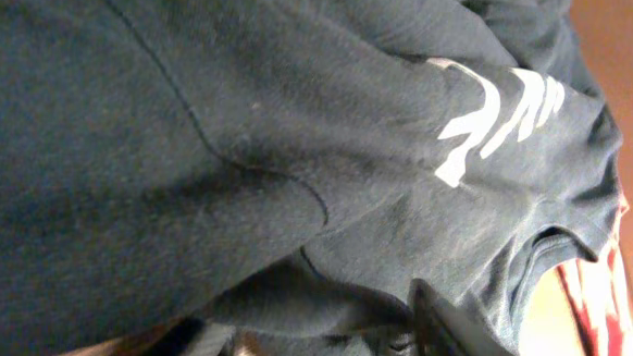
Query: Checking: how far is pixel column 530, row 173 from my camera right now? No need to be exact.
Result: Approximately 25cm.
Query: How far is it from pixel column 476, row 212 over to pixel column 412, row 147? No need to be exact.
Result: Roughly 5cm.
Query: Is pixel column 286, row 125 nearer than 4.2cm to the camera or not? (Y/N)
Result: N
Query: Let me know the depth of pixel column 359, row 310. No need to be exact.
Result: Somewhere near 10cm.
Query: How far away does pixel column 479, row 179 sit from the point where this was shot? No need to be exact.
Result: Close to 19cm.
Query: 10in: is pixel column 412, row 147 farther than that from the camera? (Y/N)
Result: N
